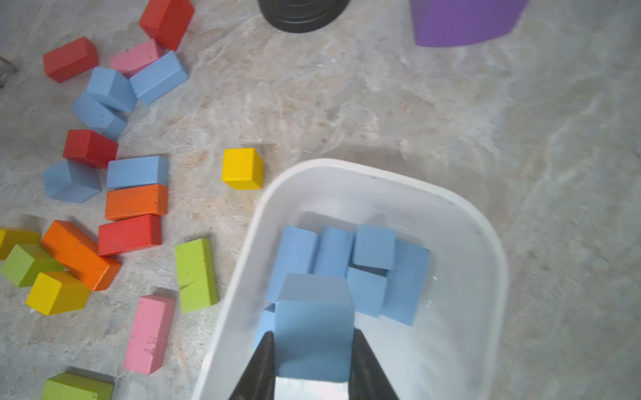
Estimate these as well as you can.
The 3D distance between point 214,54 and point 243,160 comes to 6.4 inches.
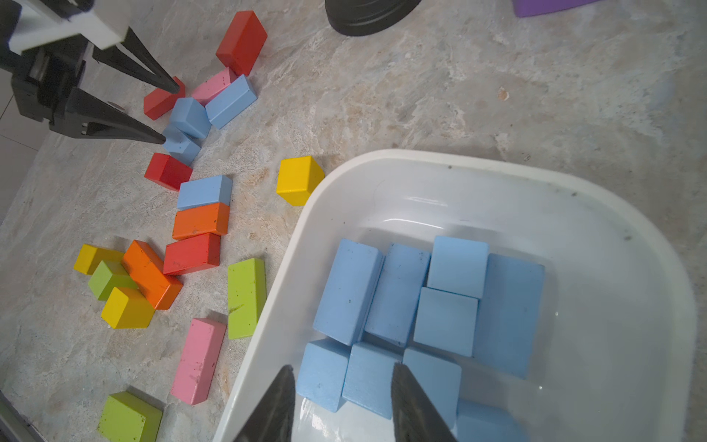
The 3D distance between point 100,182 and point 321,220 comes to 16.6 inches.
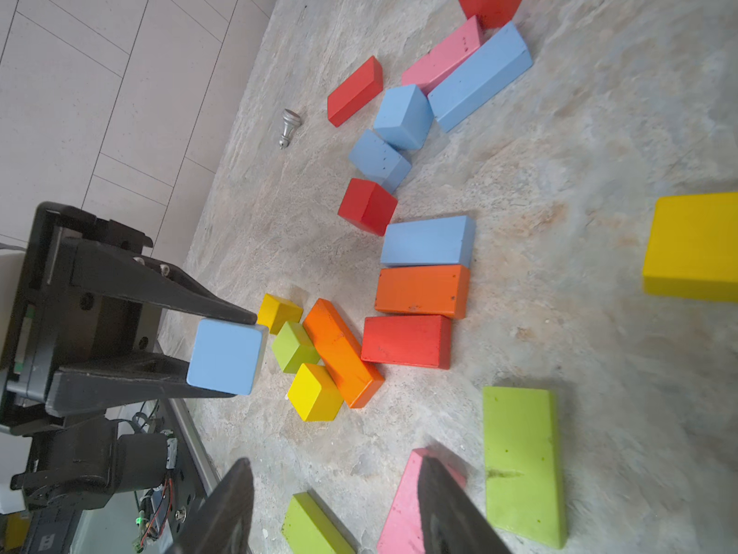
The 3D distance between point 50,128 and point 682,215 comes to 28.9 inches.
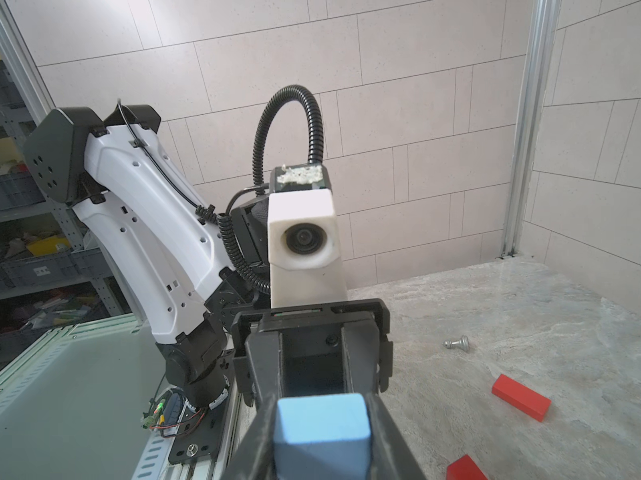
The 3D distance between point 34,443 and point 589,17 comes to 47.4 inches.
